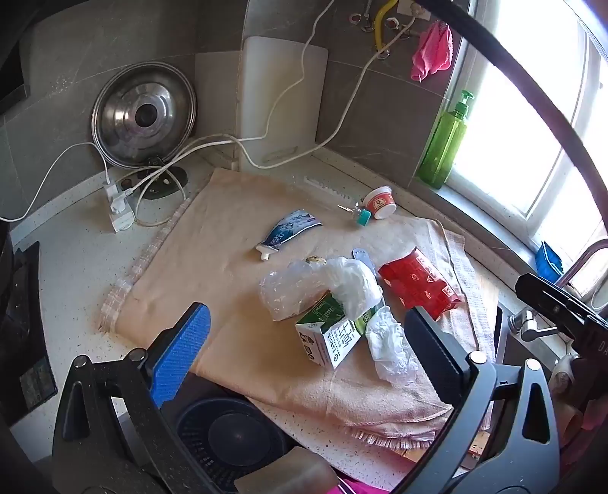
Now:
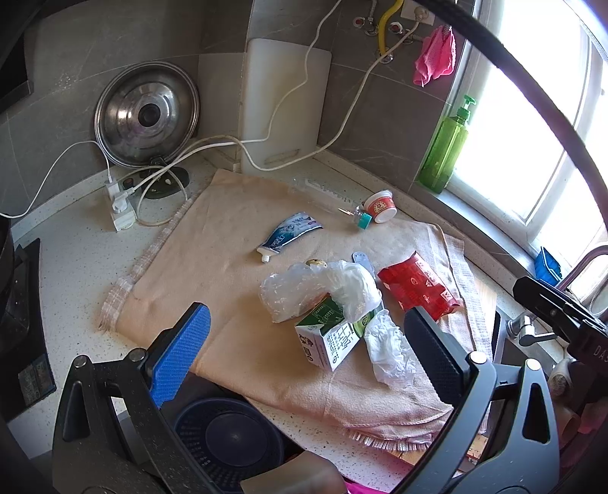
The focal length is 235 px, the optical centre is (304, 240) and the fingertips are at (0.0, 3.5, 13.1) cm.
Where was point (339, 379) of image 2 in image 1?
[340, 377]
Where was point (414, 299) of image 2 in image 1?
[415, 295]
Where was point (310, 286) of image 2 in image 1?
[310, 283]
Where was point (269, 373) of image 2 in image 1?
[269, 372]
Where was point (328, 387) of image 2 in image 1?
[329, 386]
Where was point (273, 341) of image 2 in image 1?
[273, 340]
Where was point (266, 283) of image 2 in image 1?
[266, 281]
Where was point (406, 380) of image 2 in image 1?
[409, 377]
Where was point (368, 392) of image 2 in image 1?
[370, 390]
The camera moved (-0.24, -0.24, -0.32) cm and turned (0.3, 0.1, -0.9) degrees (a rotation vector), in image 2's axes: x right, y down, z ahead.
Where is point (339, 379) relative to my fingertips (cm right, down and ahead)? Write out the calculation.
Match in image 1: (340, 377)
Lens distortion: too large to triangulate
Estimated depth ≈ 25.6 cm
Right of the camera ≈ 4.4 cm
Down from the camera ≈ 17.5 cm
Offset = (right, down, depth) − fingertips = (4.4, 17.5, 25.6) − (0.0, 3.5, 13.1) = (4.4, 14.0, 12.5) cm
If I closed now, would that point be between the fingertips? no
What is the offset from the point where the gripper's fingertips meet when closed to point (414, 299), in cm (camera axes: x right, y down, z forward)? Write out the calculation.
Match in image 1: (415, 295)
Lens distortion: too large to triangulate
Estimated depth ≈ 32.5 cm
Right of the camera ≈ 16.8 cm
Down from the camera ≈ 9.1 cm
Offset = (right, down, depth) − fingertips = (16.8, 9.1, 32.5) − (0.0, 3.5, 13.1) = (16.8, 5.6, 19.4) cm
If I closed now, would that point be between the fingertips? no
